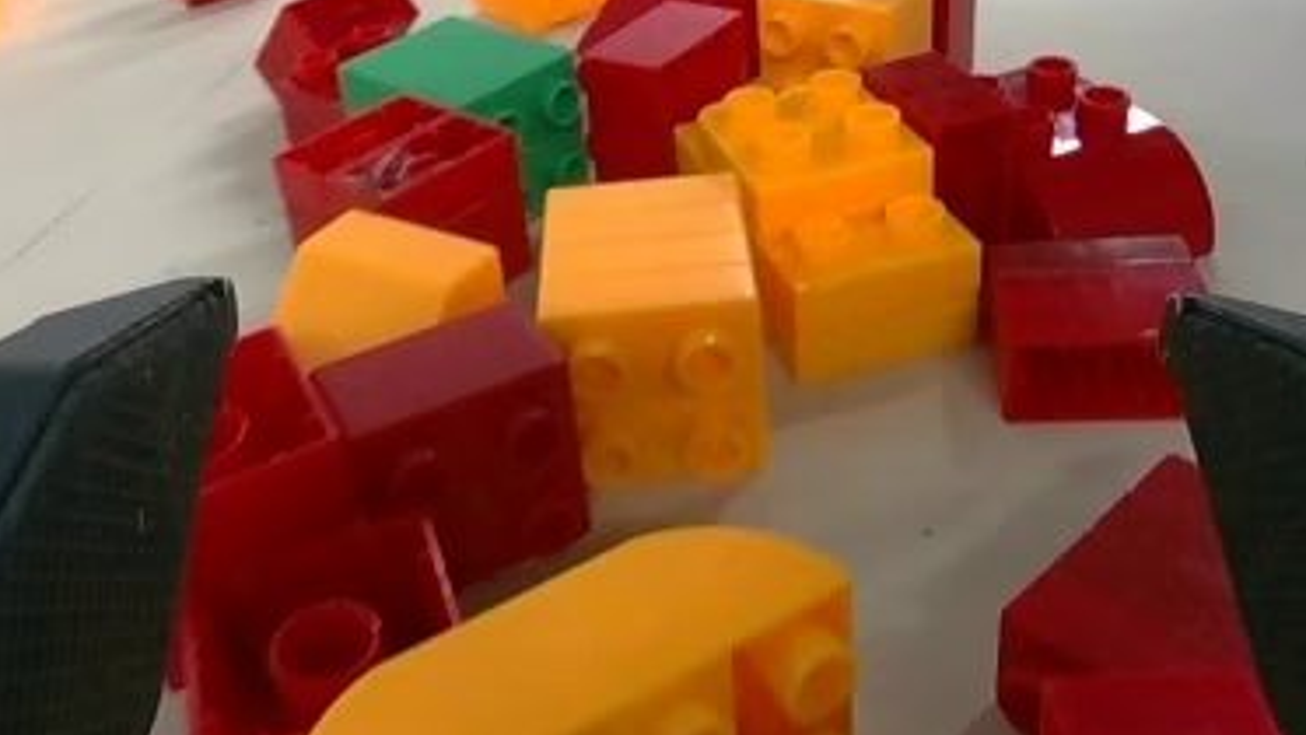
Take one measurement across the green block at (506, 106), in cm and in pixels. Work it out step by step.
True span ≈ 4.9 cm
Endpoints: (391, 43), (587, 151)
Span in the image = √((587 - 391)² + (151 - 43)²) = 224 px
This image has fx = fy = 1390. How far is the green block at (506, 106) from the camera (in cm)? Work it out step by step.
Depth = focal length × true span / span in the image = 1390 × 4.9 / 224 = 30.4 cm
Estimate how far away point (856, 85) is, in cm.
24.8
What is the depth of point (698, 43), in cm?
27.2
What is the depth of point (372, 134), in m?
0.27
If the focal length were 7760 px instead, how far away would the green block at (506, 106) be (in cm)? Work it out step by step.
Depth = focal length × true span / span in the image = 7760 × 4.9 / 224 = 169.8 cm
